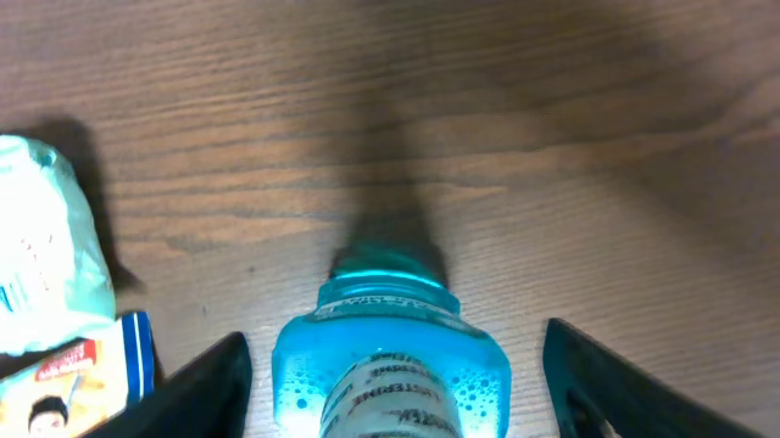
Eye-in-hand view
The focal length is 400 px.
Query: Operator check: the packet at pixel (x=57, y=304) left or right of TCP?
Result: left
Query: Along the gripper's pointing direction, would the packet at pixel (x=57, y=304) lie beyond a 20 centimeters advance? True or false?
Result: false
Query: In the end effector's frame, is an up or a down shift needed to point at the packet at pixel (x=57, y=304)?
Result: down
